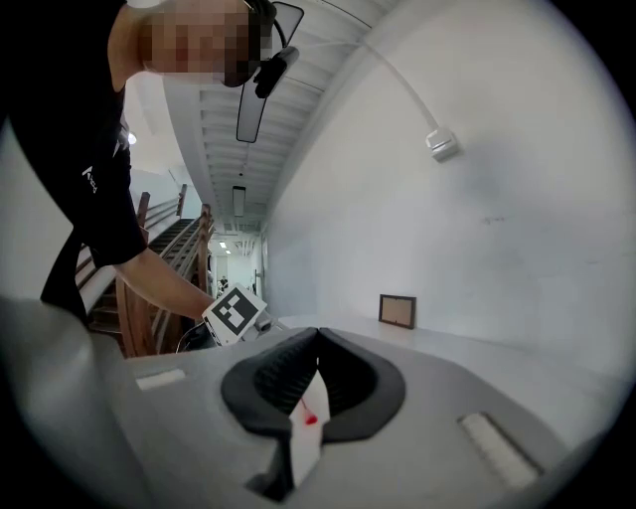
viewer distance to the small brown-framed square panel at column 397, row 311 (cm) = 51.3
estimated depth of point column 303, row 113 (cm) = 132.5
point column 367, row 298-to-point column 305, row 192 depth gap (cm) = 69.6
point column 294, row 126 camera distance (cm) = 149.8
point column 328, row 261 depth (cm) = 100.7
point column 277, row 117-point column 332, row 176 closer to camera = point column 332, row 176
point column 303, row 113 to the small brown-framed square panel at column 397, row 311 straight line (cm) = 201.8
